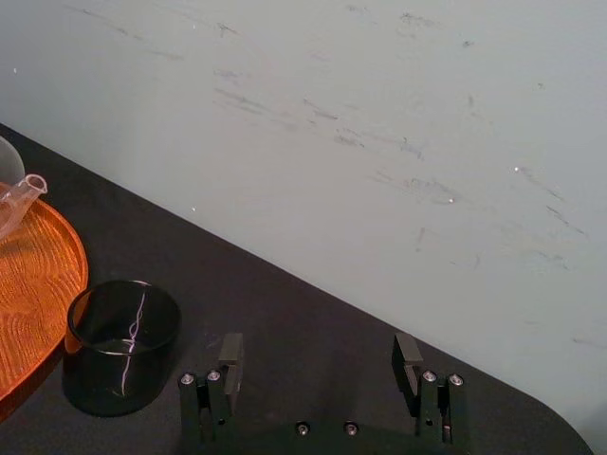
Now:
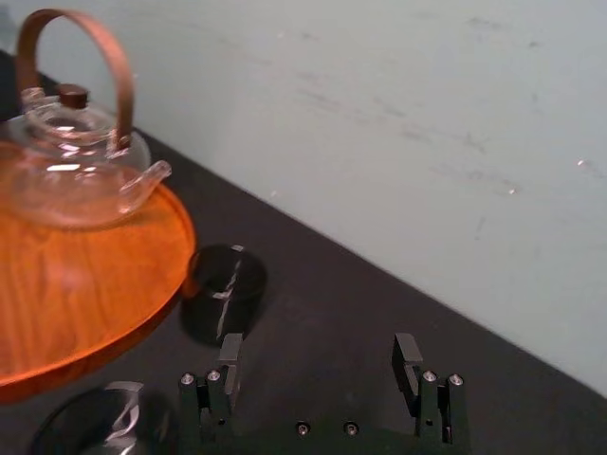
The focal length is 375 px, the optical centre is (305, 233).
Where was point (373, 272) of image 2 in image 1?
[309, 293]
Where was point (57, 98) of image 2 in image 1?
out of view
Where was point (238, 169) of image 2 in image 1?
[149, 182]
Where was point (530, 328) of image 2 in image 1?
[474, 341]
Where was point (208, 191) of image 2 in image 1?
[111, 208]
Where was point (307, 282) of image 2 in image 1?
[235, 313]
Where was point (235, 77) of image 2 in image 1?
[140, 74]
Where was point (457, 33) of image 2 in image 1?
[389, 31]
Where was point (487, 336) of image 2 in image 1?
[433, 354]
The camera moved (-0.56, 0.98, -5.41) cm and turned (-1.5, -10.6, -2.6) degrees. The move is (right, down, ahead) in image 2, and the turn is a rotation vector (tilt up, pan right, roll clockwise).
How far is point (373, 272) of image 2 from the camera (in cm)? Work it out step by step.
In image 1: (309, 293)
Lens distortion: small
With the camera's turn undone = (309, 293) rotated by (1.5, 10.6, 2.6) degrees = (377, 286)
Disparity in y = 286 − 272 = 14 px
Pixels from centre = 286 − 233 = 53 px
Depth = (focal length × move down − pixels from centre × move ahead) / disparity = (375 × 0.98 − 53 × (-5.41)) / 14 = (367.5 − (-286.73)) / 14 = 654.23 / 14 = 46.7 cm
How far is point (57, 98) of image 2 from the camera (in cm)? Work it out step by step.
In image 1: out of view, so can't triangulate
Estimated depth ≈ 34.4 cm
